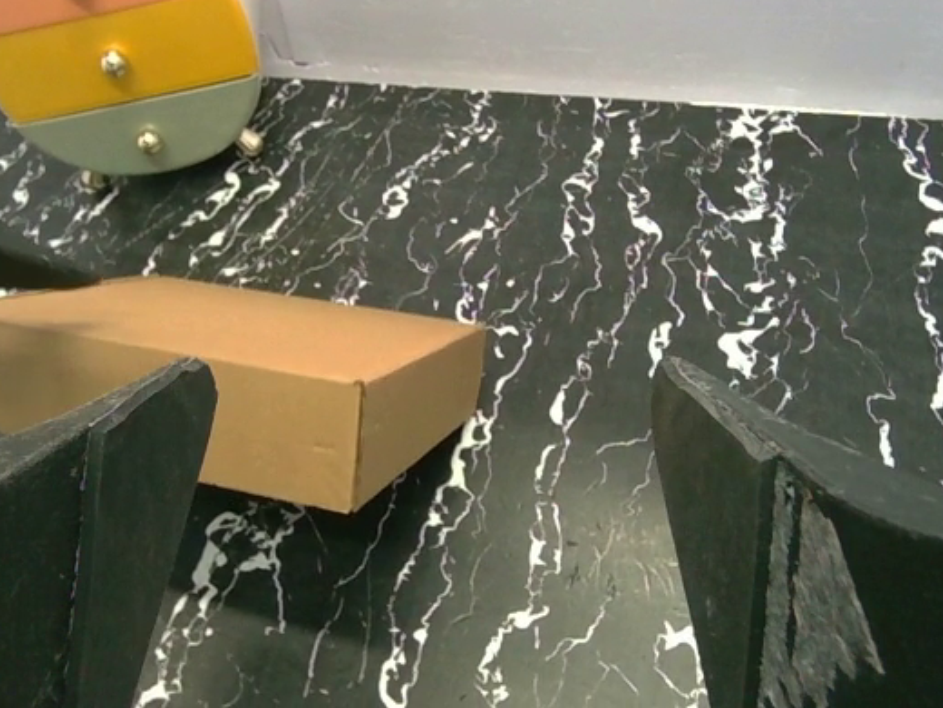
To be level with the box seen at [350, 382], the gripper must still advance 10.7 centimeters.
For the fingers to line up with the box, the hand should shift 4.2 centimeters to the left.
